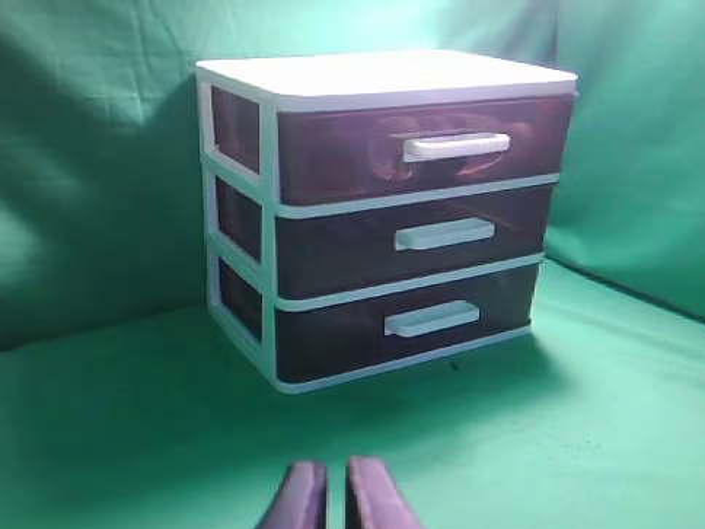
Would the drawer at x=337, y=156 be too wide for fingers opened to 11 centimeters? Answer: Nope.
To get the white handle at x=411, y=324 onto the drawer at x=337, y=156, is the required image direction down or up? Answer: Up.
